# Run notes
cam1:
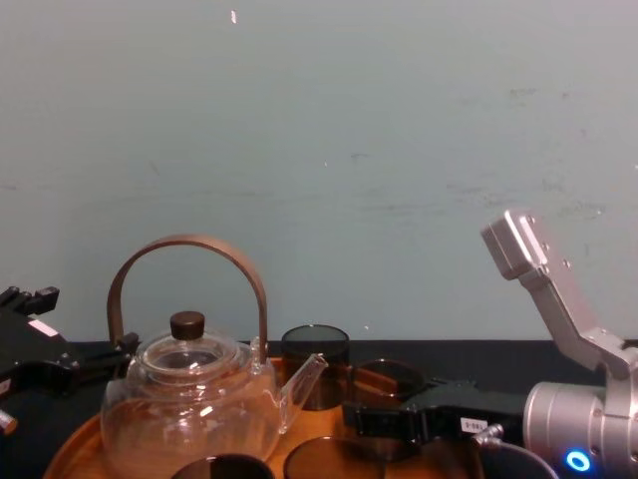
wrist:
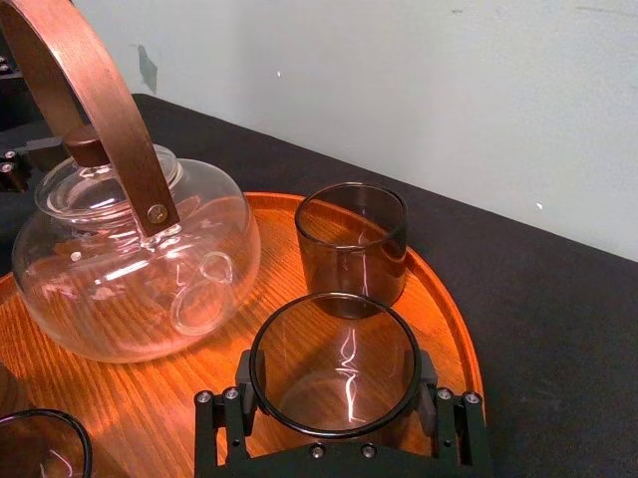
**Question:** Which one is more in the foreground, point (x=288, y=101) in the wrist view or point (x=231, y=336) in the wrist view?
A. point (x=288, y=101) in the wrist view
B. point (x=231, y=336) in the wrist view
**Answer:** B.

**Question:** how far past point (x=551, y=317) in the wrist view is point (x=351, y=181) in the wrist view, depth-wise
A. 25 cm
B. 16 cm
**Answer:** B.

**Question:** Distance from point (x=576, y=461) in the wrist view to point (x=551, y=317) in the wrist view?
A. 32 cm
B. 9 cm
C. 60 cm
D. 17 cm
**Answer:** B.

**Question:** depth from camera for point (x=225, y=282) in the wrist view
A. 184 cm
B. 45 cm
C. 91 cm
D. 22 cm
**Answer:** D.

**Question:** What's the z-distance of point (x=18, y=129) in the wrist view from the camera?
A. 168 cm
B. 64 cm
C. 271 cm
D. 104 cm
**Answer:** B.

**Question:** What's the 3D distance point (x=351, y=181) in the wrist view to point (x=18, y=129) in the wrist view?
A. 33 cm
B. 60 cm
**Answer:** B.

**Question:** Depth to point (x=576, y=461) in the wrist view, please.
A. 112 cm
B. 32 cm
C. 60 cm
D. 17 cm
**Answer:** D.

